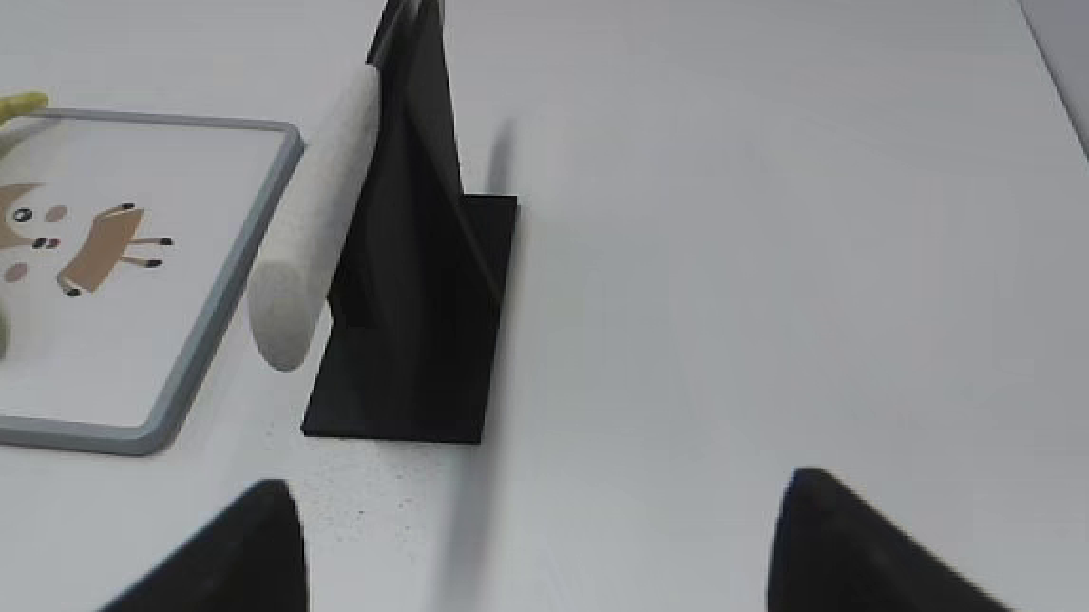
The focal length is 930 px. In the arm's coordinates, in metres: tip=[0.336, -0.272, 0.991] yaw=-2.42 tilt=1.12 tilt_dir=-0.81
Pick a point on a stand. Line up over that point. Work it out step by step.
Stand: at (424, 297)
Where the gripper would land: below the image
Gap right in the image ≈ -0.062 m
Gap up in the image ≈ 0.235 m
Image right, in the arm's axes = (cos(yaw), sin(yaw)) = (cos(-2.42), sin(-2.42)) = (-0.751, -0.661)
Image up, in the arm's axes = (-sin(yaw), cos(yaw)) = (0.661, -0.751)
Move = gap right × image right + gap up × image up = -0.062 × (-0.751, -0.661) + 0.235 × (0.661, -0.751) = (0.202, -0.136) m
Goal = tip + move = (0.336, -0.272) + (0.202, -0.136) = (0.538, -0.408) m
Length of the move = √(0.202² + (-0.136)²) = 0.244 m
Already lined up (within 0.02 m)? 0.244 ≥ 0.02, so no
